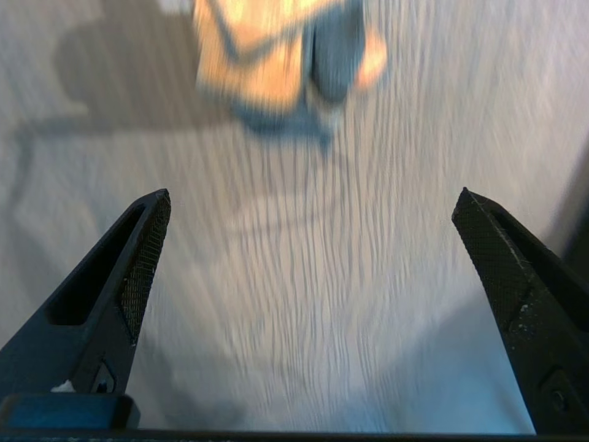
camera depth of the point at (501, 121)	29.7 centimeters.
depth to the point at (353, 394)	52.5 centimeters.
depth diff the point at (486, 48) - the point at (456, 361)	-29.9 centimeters.
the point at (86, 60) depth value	19.2 centimeters.
